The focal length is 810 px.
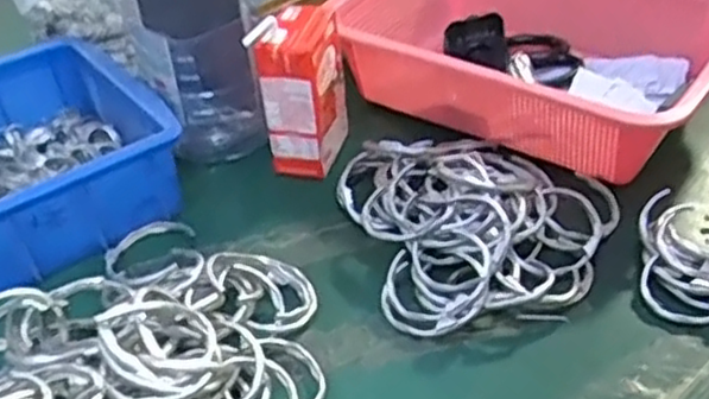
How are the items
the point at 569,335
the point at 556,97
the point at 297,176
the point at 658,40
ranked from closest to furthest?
the point at 569,335 < the point at 556,97 < the point at 297,176 < the point at 658,40

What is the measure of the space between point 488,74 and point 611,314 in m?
0.187

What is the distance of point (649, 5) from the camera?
67.9cm

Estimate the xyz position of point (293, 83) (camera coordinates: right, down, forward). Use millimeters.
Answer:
(-41, -79, 572)

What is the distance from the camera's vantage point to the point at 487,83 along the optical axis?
57.5cm

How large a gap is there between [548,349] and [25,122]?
0.434 m

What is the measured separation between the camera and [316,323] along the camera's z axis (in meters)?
0.506

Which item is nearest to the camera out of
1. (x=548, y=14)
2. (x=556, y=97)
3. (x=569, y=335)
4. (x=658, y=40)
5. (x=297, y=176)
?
(x=569, y=335)

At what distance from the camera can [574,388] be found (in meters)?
0.454

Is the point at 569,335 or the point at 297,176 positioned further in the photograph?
the point at 297,176

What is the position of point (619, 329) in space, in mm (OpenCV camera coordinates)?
(165, 81, 490)

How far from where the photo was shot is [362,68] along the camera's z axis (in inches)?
25.51

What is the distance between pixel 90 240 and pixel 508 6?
0.439 meters

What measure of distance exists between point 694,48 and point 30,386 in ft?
1.769

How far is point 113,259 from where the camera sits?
0.549 m

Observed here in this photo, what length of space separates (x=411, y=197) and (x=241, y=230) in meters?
0.123

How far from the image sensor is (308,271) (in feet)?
1.772

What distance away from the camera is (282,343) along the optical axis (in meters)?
0.477

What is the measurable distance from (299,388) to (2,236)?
21.2cm

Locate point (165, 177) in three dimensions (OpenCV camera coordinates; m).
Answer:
(-0.129, -0.014, 0.571)

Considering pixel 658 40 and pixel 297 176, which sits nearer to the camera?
pixel 297 176

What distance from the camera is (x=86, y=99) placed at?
0.669 metres
